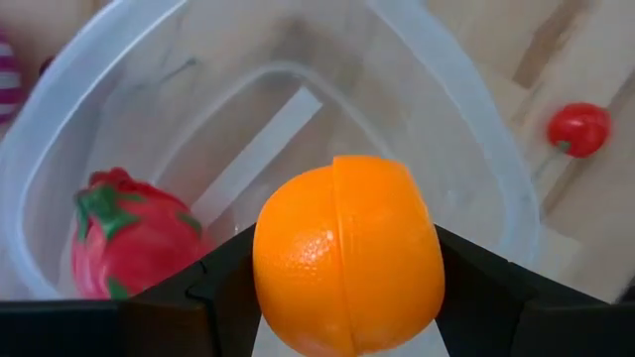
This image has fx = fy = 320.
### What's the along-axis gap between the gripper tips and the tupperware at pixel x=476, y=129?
About 0.060 meters.

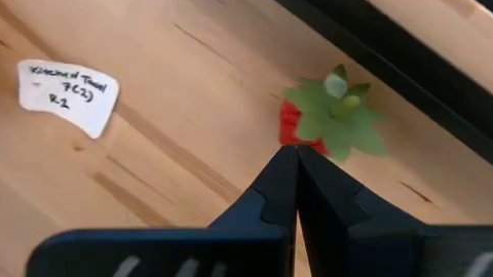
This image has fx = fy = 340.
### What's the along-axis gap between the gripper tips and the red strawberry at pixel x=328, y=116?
About 0.040 meters.

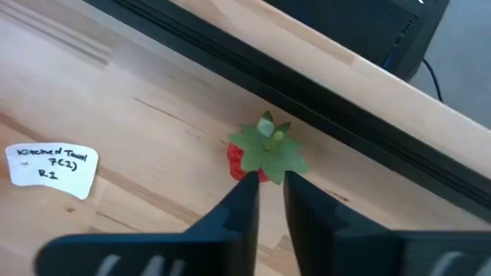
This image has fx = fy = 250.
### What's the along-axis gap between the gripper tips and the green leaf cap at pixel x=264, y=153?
About 0.019 meters.

